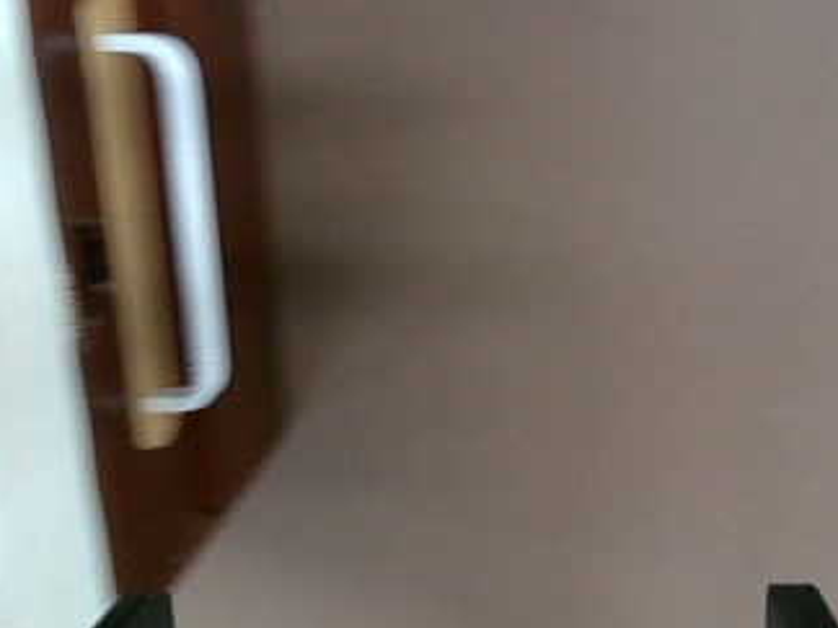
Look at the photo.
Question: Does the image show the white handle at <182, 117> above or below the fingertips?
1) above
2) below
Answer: 1)

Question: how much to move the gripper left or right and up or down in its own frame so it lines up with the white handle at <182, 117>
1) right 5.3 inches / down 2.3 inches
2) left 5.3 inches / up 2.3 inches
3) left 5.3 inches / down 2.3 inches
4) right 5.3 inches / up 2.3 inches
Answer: 2)

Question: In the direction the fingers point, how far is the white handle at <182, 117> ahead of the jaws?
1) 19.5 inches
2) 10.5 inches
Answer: 2)

